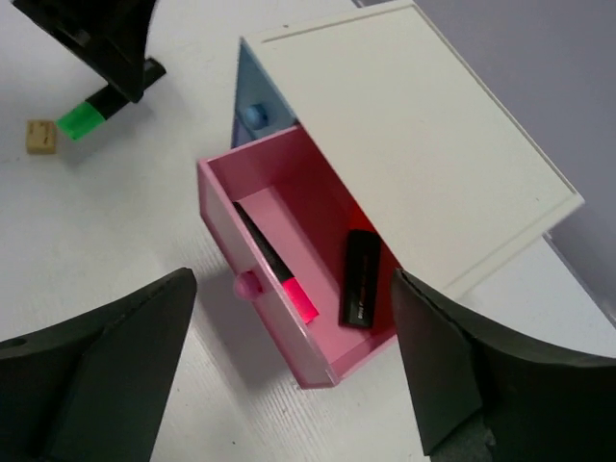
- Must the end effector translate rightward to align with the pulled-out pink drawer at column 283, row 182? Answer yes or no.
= No.
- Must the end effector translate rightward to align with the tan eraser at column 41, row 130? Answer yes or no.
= No.
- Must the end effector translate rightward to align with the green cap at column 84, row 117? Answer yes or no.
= No.
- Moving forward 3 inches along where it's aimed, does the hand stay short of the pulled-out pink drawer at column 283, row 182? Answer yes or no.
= Yes.
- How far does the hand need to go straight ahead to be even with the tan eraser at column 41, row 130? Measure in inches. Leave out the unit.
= 8.7
